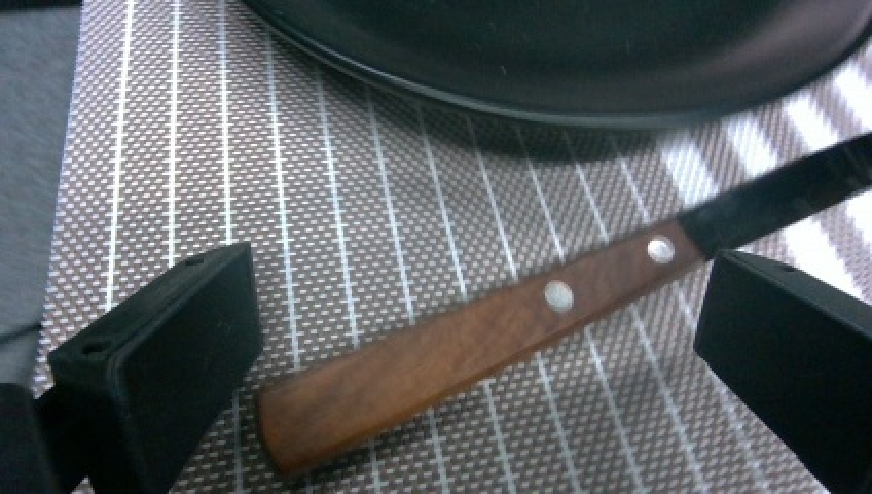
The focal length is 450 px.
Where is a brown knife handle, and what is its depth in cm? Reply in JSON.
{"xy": [328, 406], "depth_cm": 7.8}
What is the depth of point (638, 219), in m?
0.115
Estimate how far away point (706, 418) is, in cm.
9.6
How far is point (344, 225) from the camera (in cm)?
10.8
